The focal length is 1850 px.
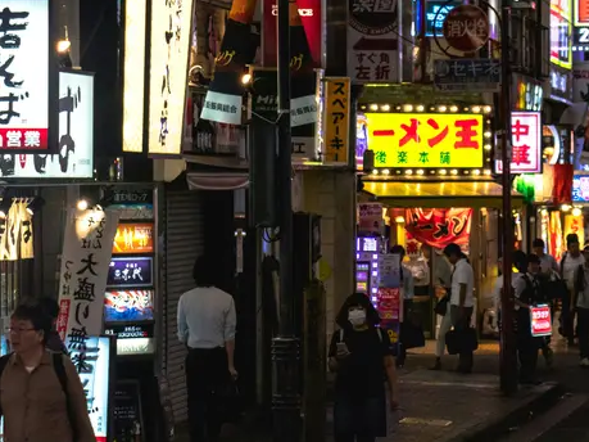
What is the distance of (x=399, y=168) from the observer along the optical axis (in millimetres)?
32217

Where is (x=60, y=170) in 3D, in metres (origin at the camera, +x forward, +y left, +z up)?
(16.31, 2.04, 0.44)

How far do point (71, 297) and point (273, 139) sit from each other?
2301 millimetres

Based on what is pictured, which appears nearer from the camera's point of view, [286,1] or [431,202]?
[286,1]

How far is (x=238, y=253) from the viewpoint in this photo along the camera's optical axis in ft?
81.4

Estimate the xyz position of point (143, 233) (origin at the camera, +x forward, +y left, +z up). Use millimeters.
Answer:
(19555, 1585, -126)

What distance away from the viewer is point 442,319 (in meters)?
33.1

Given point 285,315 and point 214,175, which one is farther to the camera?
point 214,175

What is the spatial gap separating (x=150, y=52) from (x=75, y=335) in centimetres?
340

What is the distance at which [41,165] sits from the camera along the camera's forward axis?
1594 centimetres

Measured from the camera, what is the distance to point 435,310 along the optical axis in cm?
3675

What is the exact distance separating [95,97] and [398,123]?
13.4 metres

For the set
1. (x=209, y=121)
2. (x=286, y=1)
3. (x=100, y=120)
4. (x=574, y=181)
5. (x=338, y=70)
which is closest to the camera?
(x=286, y=1)

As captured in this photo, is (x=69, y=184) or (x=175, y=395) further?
(x=175, y=395)

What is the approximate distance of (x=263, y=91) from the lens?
1843 centimetres

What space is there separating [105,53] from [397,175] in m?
13.7

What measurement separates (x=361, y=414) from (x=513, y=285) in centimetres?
1276

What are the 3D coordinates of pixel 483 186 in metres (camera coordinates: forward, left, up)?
(33.35, -3.41, 0.61)

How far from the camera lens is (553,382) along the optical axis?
1164 inches

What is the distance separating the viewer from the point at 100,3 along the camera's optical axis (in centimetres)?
1940

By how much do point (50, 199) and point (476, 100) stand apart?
18.0m

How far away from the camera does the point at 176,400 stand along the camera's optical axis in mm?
22108

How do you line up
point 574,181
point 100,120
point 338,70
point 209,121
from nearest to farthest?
point 100,120
point 209,121
point 338,70
point 574,181
